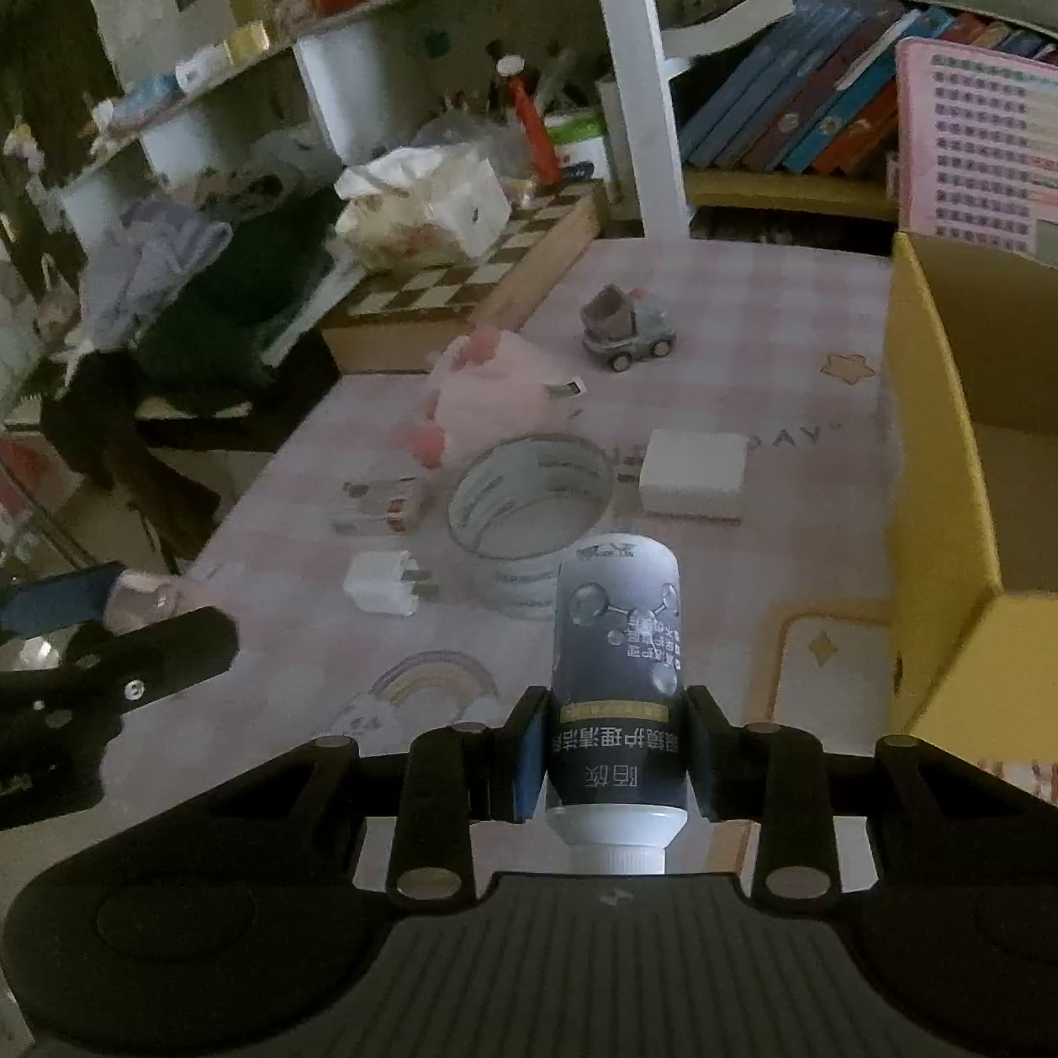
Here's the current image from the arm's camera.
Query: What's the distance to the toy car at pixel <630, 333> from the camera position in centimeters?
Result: 39.0 cm
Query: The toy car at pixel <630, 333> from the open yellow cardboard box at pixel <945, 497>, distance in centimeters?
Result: 26.1 cm
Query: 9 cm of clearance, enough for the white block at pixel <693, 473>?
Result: Yes
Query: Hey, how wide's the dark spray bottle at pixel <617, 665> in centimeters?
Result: 2.7 cm
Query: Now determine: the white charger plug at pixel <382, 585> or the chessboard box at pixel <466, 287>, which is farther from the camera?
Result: The chessboard box
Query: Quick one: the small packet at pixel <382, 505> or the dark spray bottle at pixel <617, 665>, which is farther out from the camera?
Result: The small packet
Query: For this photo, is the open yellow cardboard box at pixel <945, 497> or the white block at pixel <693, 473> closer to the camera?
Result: The open yellow cardboard box
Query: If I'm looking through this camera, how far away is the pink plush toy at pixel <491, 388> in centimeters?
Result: 30.5 cm
